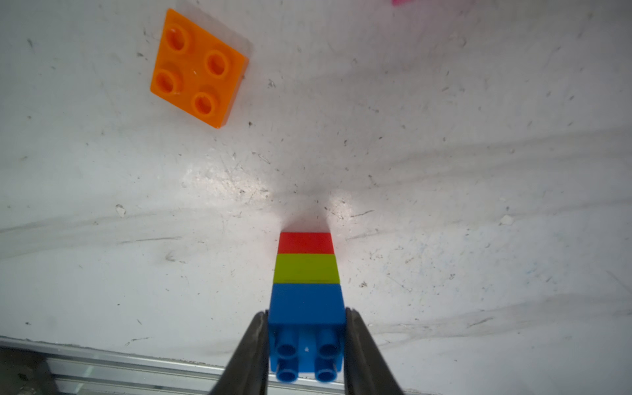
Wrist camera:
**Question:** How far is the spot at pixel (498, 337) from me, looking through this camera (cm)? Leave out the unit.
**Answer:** 18.2

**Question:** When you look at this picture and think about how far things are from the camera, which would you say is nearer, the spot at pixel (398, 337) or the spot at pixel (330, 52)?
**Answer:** spot at pixel (330, 52)

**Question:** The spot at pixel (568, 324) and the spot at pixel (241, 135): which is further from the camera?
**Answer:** spot at pixel (568, 324)

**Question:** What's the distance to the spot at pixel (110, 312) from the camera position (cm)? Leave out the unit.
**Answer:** 16.4

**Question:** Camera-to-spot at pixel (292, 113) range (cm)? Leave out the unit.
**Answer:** 11.0

